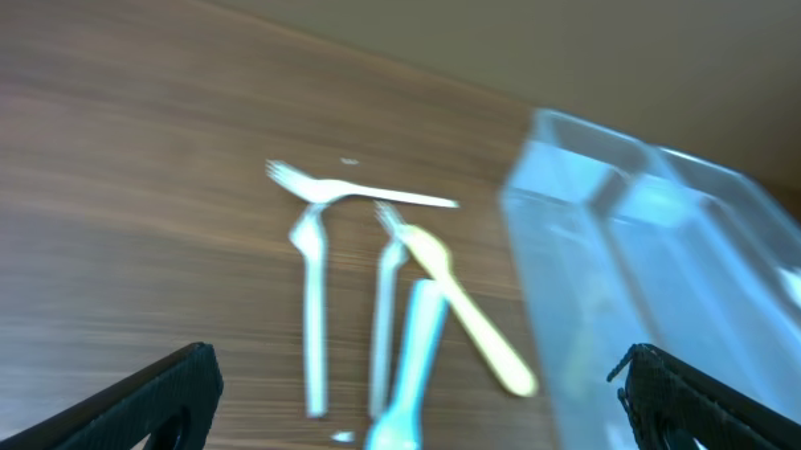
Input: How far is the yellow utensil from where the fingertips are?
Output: roughly 22.1 centimeters
